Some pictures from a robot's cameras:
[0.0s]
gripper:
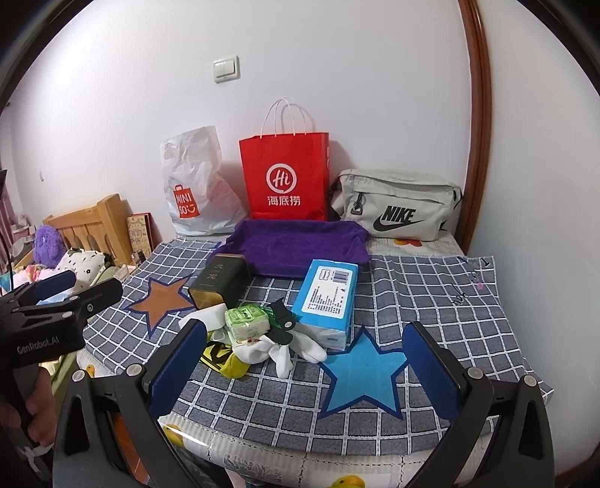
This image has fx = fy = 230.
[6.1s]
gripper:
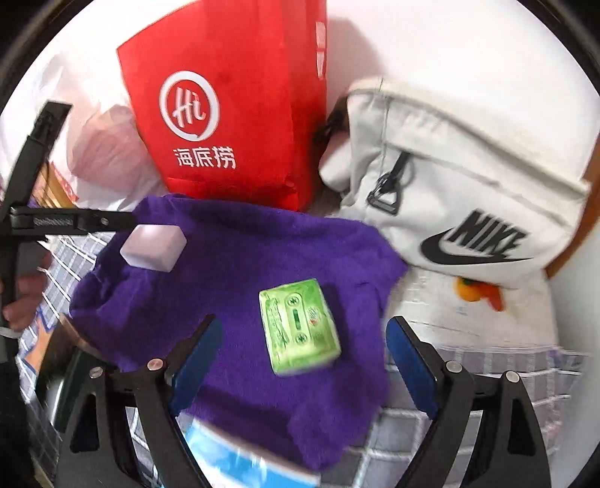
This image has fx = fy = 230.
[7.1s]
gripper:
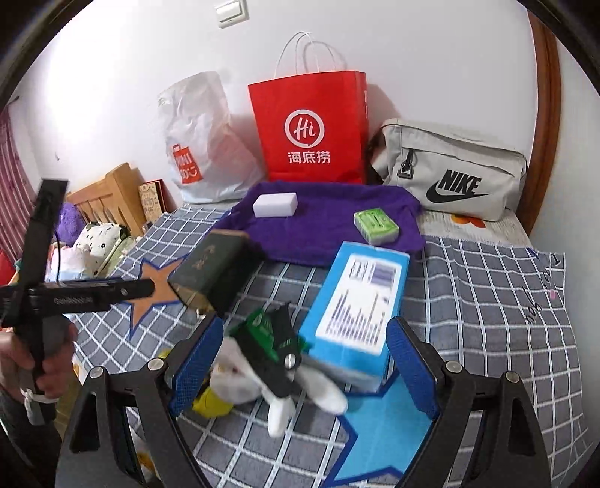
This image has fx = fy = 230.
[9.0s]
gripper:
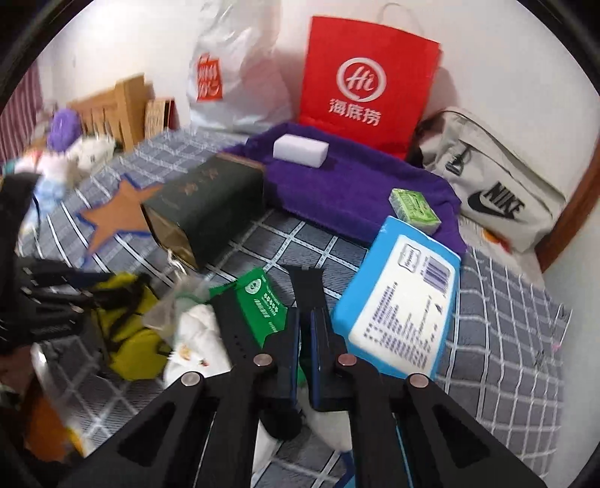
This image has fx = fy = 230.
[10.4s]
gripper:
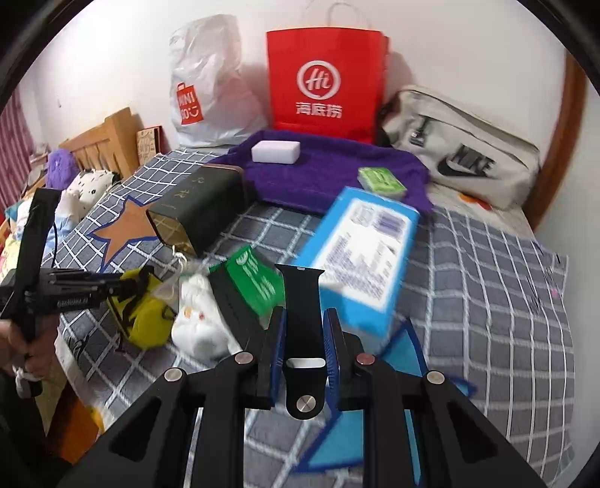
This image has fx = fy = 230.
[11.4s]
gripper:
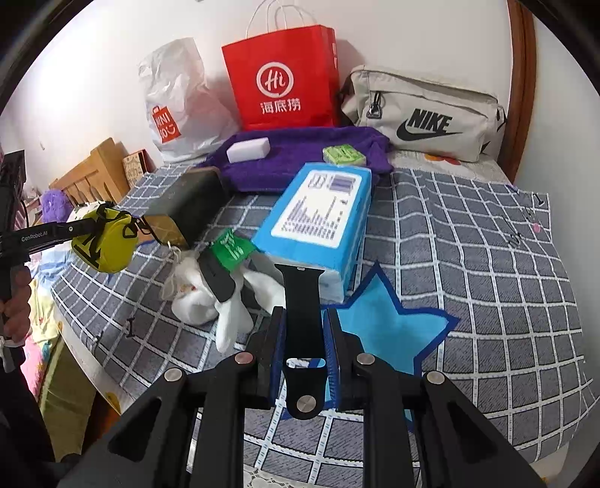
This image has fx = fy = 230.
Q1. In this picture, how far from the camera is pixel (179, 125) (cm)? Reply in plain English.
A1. The camera is separated from pixel (179, 125) by 41.8 cm.

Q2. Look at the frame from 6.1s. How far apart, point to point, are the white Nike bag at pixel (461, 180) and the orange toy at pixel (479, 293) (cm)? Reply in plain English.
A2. From the white Nike bag at pixel (461, 180) to the orange toy at pixel (479, 293) it is 14.4 cm.

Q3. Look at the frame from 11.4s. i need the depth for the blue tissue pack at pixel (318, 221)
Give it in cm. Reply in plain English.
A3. The range from the camera to the blue tissue pack at pixel (318, 221) is 21.0 cm.

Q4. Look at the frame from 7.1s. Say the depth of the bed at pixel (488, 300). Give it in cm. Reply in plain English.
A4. Looking through the camera, the bed at pixel (488, 300) is about 24.9 cm away.

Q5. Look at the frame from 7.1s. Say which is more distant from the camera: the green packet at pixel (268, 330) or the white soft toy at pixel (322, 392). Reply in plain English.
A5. Given the green packet at pixel (268, 330) and the white soft toy at pixel (322, 392), the farther one from the lens is the green packet.

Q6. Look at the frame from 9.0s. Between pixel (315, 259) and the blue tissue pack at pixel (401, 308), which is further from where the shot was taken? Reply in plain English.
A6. Of the blue tissue pack at pixel (401, 308) and pixel (315, 259), the one with the larger depth is pixel (315, 259).

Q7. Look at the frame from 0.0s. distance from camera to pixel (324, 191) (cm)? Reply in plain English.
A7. Along the camera's viewing axis, pixel (324, 191) is 61.4 cm out.

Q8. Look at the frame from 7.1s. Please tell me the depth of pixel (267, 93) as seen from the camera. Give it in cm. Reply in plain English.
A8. From the lens, pixel (267, 93) is about 38.7 cm away.

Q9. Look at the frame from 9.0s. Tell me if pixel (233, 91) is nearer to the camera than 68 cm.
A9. yes

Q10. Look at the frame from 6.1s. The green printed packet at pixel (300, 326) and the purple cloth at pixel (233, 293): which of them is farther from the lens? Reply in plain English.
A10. Measured from the camera, the farther of the green printed packet at pixel (300, 326) and the purple cloth at pixel (233, 293) is the purple cloth.

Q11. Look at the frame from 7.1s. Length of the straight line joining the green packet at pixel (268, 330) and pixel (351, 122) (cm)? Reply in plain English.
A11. The green packet at pixel (268, 330) and pixel (351, 122) are 38.6 cm apart.

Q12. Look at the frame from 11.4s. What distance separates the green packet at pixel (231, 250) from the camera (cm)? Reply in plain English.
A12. The range from the camera to the green packet at pixel (231, 250) is 20.4 cm.

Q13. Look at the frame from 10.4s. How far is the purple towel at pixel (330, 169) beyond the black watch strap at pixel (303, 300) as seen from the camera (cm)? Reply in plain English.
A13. Depth-wise, the purple towel at pixel (330, 169) exceeds the black watch strap at pixel (303, 300) by 25.3 cm.

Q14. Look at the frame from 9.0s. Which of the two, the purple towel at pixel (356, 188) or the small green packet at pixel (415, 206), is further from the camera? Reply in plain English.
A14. Seen from the camera, of the purple towel at pixel (356, 188) and the small green packet at pixel (415, 206) the further one is the purple towel.

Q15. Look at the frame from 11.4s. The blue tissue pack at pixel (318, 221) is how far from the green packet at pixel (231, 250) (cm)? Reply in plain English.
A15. The green packet at pixel (231, 250) and the blue tissue pack at pixel (318, 221) are 8.5 cm apart.

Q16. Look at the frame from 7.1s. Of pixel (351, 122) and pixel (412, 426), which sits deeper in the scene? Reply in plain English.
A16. Depth comparison of pixel (351, 122) and pixel (412, 426): the farther is pixel (351, 122).

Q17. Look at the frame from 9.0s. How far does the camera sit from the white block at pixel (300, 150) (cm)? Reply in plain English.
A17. The camera's distance to the white block at pixel (300, 150) comes out to 33.2 cm.

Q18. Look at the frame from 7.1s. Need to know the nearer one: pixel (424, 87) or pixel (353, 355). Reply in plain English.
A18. The nearer to the camera, of pixel (424, 87) and pixel (353, 355), is pixel (353, 355).

